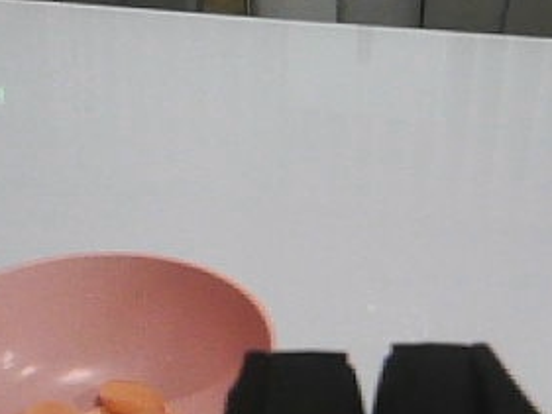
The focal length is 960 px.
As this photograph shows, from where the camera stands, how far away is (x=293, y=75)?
30.64 inches

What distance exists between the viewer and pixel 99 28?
2.865ft

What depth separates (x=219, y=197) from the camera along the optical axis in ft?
1.926

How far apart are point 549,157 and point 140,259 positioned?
0.343 metres

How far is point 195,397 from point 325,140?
302 millimetres

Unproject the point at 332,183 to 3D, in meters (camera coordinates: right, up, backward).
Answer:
(0.036, 0.015, -0.606)

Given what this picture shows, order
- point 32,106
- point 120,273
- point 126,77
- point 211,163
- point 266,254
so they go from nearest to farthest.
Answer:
1. point 120,273
2. point 266,254
3. point 211,163
4. point 32,106
5. point 126,77

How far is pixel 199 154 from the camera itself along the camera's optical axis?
64.1cm

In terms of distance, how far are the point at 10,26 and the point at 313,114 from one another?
1.051ft

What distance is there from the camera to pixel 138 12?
919mm

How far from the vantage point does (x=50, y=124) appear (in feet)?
2.226

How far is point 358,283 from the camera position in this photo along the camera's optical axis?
502 mm

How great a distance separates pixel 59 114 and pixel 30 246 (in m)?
0.183

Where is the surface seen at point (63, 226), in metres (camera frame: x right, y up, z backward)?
(-0.117, -0.010, -0.550)

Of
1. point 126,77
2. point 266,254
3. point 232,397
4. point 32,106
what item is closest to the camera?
point 232,397

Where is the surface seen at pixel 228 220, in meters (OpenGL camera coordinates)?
(-0.027, -0.008, -0.560)

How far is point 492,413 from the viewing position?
0.098 m

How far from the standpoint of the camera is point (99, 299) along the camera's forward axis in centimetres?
41.2

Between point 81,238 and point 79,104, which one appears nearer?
point 81,238

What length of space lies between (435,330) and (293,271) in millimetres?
85

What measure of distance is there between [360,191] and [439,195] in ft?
0.160

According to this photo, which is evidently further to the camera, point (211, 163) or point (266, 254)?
point (211, 163)
